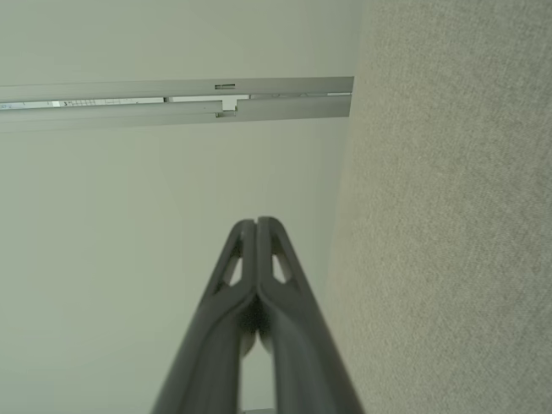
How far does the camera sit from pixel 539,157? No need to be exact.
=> around 7 in
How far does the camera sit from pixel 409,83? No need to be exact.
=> around 11 in
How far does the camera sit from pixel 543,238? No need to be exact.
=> around 7 in
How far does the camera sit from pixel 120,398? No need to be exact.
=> around 45 in
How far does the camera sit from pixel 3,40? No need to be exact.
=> around 24 in
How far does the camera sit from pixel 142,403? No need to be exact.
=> around 46 in
